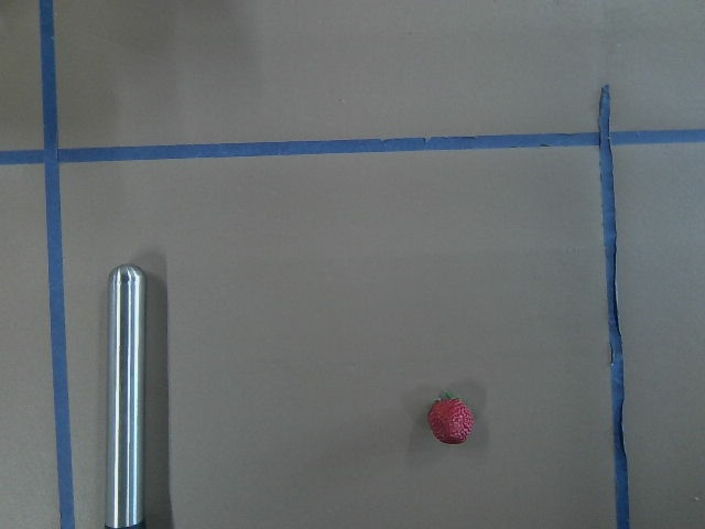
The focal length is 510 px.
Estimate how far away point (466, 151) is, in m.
0.374
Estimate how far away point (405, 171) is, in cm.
37.1
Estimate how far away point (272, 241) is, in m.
0.365
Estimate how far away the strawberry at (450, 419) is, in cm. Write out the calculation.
True size ~ 2.8 cm
Edge pixels: (435, 435), (465, 406)
Apparent size = sqrt((465 - 435)**2 + (435 - 406)**2) = 42 px
Depth = focal length * true size / apparent size = 510 * 2.8 / 42 = 34.0 cm
